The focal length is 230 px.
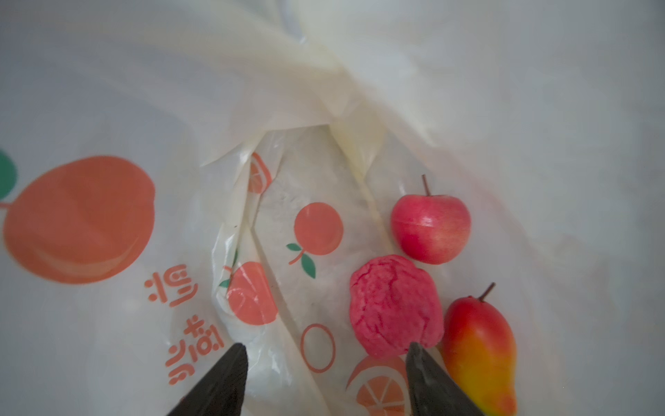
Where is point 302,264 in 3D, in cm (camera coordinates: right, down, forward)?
(-1.8, 3.7, 19.8)

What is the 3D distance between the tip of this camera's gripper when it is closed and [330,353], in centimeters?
10.8

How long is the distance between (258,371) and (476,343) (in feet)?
0.572

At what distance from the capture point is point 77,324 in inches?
5.90

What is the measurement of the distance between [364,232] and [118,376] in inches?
8.01

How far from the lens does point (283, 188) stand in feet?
0.688

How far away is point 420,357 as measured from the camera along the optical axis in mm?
82

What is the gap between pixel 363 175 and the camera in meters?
0.236

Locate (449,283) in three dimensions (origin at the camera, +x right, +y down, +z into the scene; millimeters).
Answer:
(130, 62, 241)

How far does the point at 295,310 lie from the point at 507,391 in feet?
0.593

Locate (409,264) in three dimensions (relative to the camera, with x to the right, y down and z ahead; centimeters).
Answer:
(6.3, 3.1, 17.0)

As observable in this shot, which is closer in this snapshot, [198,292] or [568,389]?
[198,292]

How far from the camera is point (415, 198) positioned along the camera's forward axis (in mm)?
210

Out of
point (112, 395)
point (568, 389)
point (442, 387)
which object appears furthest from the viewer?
point (568, 389)

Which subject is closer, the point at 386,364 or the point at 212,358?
the point at 212,358

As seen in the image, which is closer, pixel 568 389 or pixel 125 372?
pixel 125 372

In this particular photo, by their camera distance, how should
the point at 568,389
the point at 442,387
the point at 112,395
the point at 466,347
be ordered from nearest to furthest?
the point at 442,387, the point at 112,395, the point at 466,347, the point at 568,389

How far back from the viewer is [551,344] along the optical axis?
0.853ft

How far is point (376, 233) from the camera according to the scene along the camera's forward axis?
226mm

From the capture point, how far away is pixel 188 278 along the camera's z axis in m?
0.174

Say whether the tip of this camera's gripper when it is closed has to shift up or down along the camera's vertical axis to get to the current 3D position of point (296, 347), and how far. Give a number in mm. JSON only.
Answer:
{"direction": "down", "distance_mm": 44}

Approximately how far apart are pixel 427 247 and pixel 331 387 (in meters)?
0.133

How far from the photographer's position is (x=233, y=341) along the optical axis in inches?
6.81

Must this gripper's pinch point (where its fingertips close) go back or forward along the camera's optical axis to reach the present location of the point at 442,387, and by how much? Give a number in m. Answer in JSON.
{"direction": "back", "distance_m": 0.026}

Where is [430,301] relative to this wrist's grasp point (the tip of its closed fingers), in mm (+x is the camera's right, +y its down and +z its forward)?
(71, 1, 60)

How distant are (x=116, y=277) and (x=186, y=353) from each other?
0.069 m

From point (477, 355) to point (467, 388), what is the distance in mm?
28
